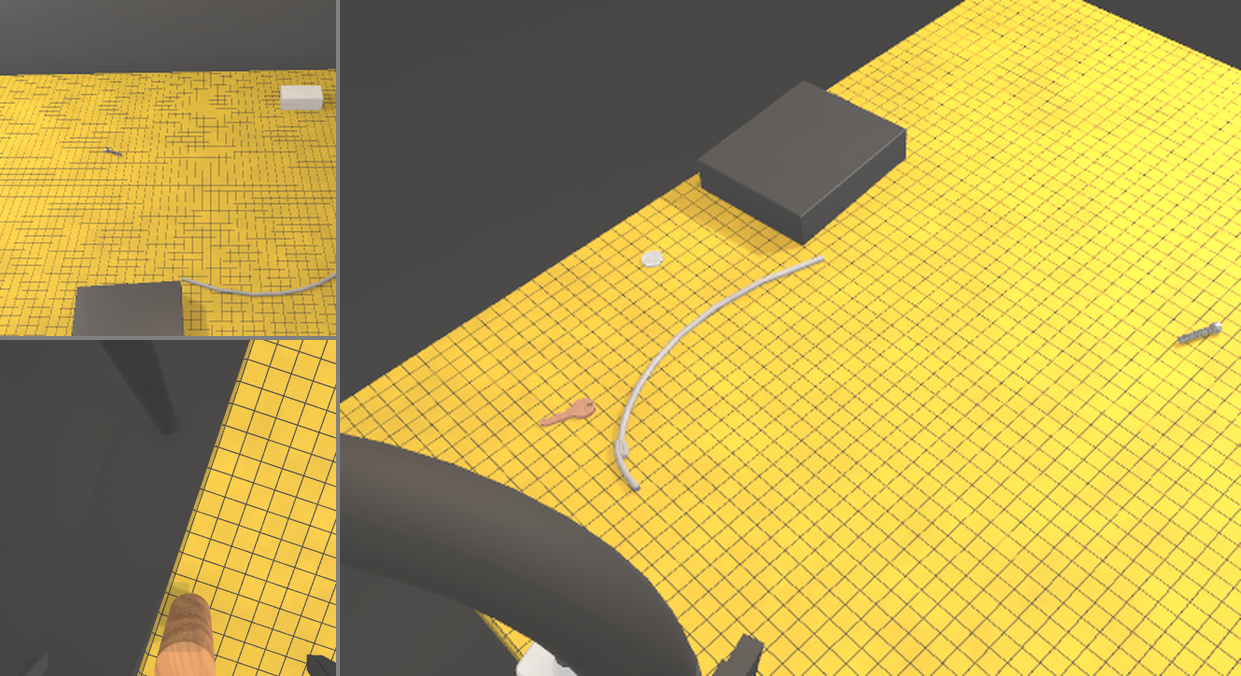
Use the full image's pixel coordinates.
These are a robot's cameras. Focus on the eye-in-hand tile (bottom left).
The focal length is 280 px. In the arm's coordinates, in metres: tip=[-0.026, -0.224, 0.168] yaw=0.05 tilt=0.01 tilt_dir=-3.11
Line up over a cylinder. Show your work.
Cylinder: at (186, 639)
Spot straight below the gripper: (189, 574)
Offset right in the picture ~ 0.001 m
Offset up in the picture ~ -0.013 m
Picture right, in the arm's axes = (cos(yaw), sin(yaw)) = (cos(0.05), sin(0.05)) = (0.999, 0.050)
Picture up, in the arm's axes = (-sin(yaw), cos(yaw)) = (-0.050, 0.999)
Move = offset right * picture right + offset up * picture up = 0.001 * (0.999, 0.050) + (-0.013) * (-0.050, 0.999) = (0.002, -0.013) m
Target = tip + move = (-0.026, -0.224) + (0.002, -0.013) = (-0.024, -0.237) m
Distance to move = sqrt(0.002**2 + (-0.013)**2) = 0.013 m
Lined up before moving (within 0.02 m)? 0.013 < 0.02, so yes
